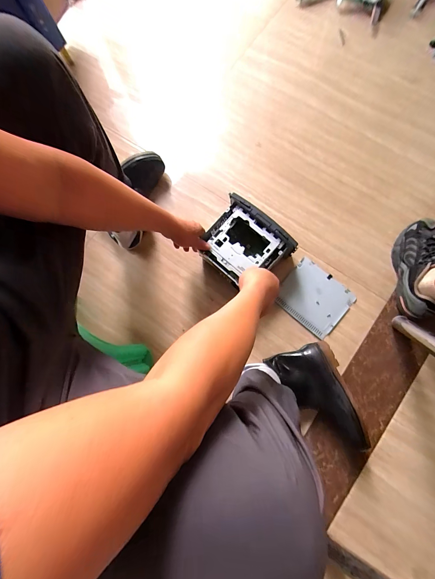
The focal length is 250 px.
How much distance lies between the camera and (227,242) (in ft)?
2.054

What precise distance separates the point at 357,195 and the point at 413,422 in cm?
62.9

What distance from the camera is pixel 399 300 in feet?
2.245

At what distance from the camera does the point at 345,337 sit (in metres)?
0.663

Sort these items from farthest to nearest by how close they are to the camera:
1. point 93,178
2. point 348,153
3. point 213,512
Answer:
point 348,153 > point 93,178 > point 213,512

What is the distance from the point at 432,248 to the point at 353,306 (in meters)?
0.231

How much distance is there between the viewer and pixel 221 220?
0.648 m

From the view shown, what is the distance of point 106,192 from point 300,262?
532 mm

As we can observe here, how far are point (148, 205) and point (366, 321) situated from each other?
618mm

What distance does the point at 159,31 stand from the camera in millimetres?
645

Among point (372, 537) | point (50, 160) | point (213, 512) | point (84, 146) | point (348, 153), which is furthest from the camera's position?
point (348, 153)

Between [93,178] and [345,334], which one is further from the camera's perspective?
[345,334]

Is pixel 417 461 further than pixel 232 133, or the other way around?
pixel 232 133

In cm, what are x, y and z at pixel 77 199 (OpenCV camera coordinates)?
(-18.3, -11.7, 33.1)

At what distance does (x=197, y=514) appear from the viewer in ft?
0.631

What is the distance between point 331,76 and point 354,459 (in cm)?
117.1

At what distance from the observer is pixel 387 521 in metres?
0.572

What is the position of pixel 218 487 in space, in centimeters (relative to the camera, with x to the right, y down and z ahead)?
(0.1, 16.1, 20.3)

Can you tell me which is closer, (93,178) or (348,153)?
(93,178)

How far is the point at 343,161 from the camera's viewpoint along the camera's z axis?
2.562 ft

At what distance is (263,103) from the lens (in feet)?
2.622

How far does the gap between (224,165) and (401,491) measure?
38.94 inches

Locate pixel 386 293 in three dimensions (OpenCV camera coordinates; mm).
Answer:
(470, 10, 684)
